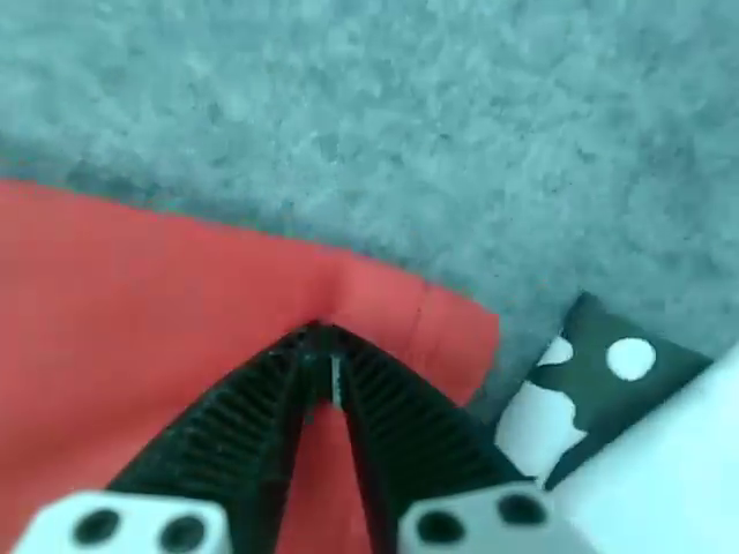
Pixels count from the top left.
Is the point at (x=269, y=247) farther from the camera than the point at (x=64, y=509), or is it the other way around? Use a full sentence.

As for the point at (x=269, y=247) and the point at (x=64, y=509), the farther away is the point at (x=269, y=247).

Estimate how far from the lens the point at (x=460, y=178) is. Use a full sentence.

The distance from the camera to the point at (x=460, y=178) is 11.9 cm.

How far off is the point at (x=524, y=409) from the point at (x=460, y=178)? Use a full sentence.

The distance of the point at (x=460, y=178) from the point at (x=524, y=409) is about 5.7 cm.

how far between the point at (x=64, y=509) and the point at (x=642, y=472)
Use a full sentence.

As the crow flies, the point at (x=64, y=509) to the point at (x=642, y=472) is 11.3 cm.

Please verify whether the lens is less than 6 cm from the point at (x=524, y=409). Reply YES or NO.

NO.

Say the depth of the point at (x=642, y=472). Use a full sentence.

The picture puts the point at (x=642, y=472) at a depth of 11.6 cm.

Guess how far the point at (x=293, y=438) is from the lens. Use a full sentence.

From where the picture was taken, the point at (x=293, y=438) is about 10.7 cm away.

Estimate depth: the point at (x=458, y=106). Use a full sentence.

The distance between the lens and the point at (x=458, y=106) is 11.5 cm.

